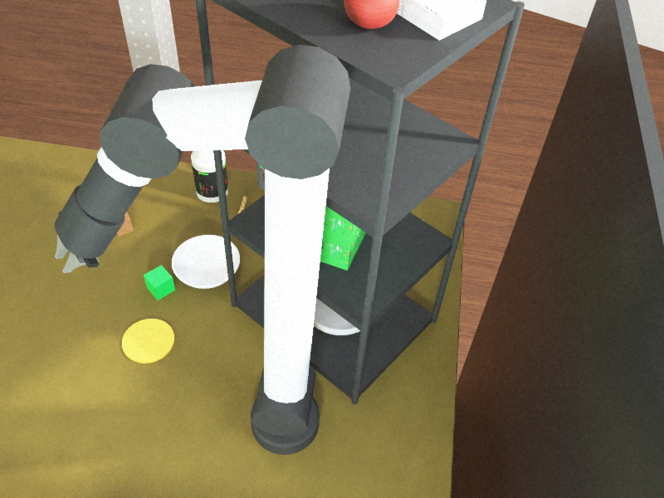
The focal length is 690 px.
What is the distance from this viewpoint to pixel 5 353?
3.988ft

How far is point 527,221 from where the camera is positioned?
1412 mm

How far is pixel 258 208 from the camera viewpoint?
3.784 feet

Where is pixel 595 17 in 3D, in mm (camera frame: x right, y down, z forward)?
(425, -374, 1118)

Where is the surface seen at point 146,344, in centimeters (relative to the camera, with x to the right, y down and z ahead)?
(-33.0, 17.1, 123.4)

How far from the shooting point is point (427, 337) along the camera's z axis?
127.4cm

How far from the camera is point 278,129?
0.611 meters

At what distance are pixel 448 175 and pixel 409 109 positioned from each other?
0.434 ft

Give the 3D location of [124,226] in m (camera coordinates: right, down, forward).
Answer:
(-0.415, -0.046, 1.388)

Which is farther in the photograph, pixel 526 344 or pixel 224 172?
pixel 224 172

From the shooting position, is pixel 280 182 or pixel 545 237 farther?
pixel 545 237

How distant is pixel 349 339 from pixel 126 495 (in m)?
0.447

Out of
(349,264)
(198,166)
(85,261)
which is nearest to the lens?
(85,261)

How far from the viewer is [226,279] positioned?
1.300 meters

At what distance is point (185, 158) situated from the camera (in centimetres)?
285.9

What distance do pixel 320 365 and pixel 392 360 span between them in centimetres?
12.8

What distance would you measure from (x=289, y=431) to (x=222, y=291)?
0.354 m

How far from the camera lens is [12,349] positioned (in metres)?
1.222

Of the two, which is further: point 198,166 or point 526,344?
point 198,166

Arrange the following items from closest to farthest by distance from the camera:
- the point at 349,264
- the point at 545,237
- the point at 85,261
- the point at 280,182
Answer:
1. the point at 280,182
2. the point at 85,261
3. the point at 349,264
4. the point at 545,237

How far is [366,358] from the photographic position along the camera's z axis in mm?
1220

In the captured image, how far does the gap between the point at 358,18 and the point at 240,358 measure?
2.260 ft

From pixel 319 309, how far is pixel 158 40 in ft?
5.550
